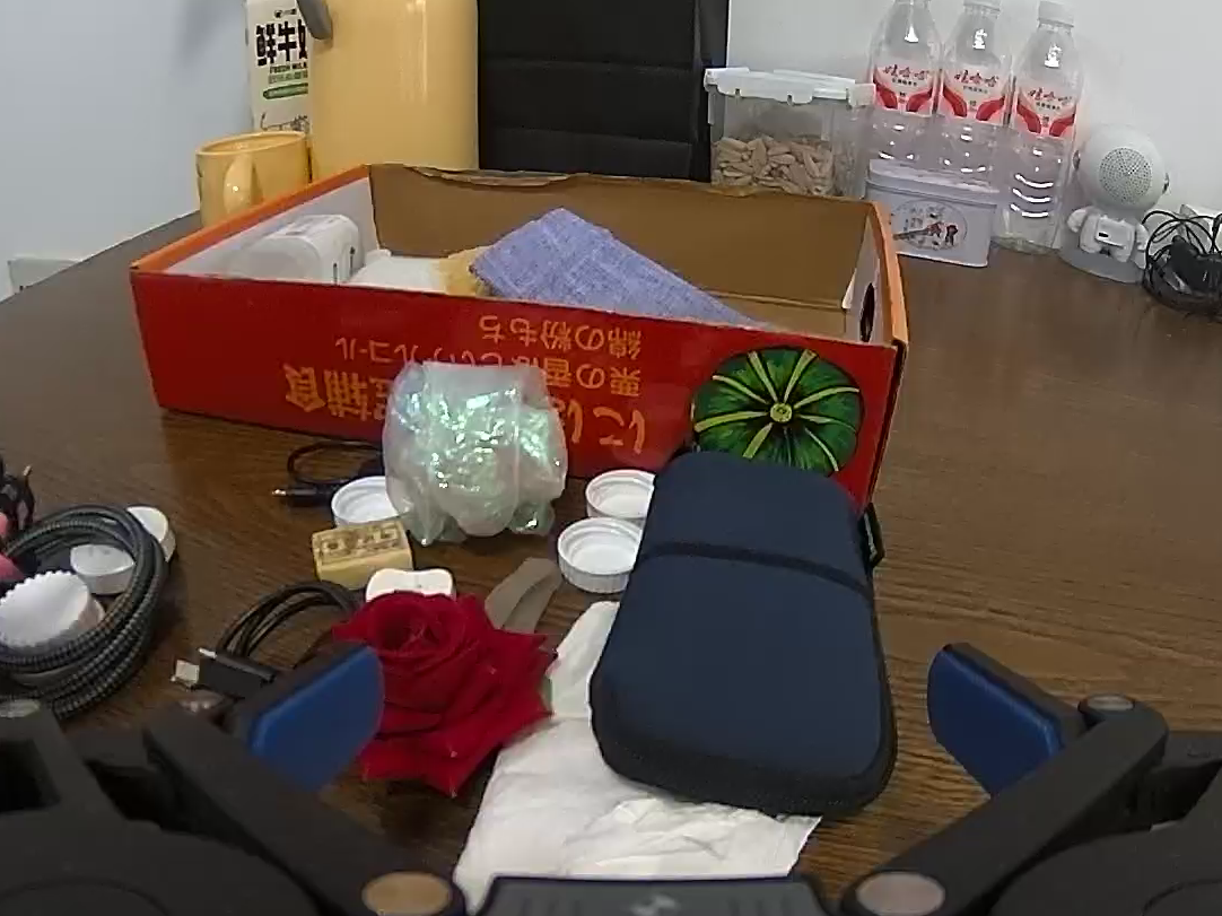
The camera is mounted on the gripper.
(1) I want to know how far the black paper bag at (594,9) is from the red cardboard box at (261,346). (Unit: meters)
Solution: 0.457
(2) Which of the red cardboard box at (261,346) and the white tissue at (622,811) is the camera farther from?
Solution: red cardboard box
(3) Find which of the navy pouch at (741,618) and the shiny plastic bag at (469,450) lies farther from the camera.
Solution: shiny plastic bag
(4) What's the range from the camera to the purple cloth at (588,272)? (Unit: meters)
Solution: 0.377
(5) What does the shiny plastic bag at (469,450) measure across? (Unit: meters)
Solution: 0.062
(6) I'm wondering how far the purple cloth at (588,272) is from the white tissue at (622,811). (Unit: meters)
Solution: 0.260
